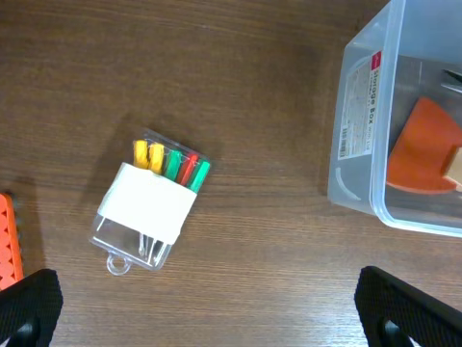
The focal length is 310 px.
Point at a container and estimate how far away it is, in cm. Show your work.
Pixel: (150, 196)
Opposite edges: (112, 273), (177, 143)
Span in pixels = √((177 − 112)² + (273 − 143)²) = 145 px
True span ≈ 13.5 cm
Distance from the camera = focal length × true span / span in pixels = 310 × 13.5 / 145 = 28.9 cm
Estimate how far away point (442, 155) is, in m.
0.311
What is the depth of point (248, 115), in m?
0.305
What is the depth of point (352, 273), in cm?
31.1
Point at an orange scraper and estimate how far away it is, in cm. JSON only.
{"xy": [435, 167], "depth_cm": 31.0}
